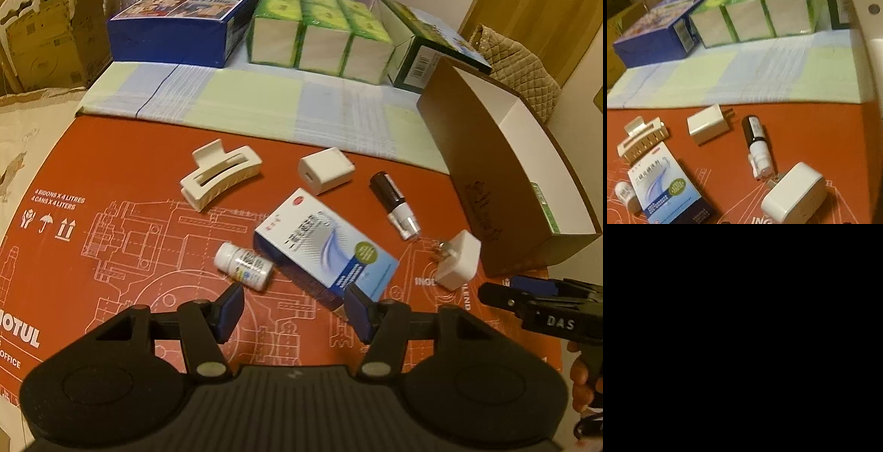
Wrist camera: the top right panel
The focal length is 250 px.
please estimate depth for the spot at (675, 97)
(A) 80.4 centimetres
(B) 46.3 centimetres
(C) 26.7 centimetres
(B) 46.3 centimetres
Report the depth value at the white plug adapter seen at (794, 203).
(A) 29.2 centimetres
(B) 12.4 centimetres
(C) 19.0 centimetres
(C) 19.0 centimetres
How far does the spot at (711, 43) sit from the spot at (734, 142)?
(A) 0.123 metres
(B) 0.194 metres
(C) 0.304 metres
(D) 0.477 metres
(C) 0.304 metres
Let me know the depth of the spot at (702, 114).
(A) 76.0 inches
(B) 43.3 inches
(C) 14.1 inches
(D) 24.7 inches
(C) 14.1 inches
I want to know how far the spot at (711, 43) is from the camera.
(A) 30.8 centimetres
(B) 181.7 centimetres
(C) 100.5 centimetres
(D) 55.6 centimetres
(D) 55.6 centimetres
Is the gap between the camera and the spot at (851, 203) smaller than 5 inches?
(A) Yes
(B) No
(B) No
